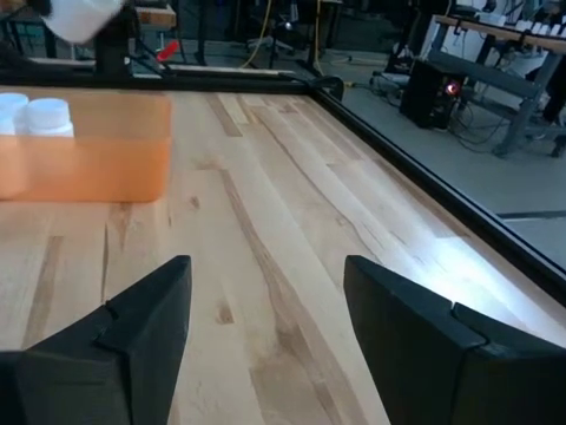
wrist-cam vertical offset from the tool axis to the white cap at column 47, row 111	up: 0.6 in
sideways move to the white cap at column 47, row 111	left: 7.5 in
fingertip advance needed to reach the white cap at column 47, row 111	10.7 in
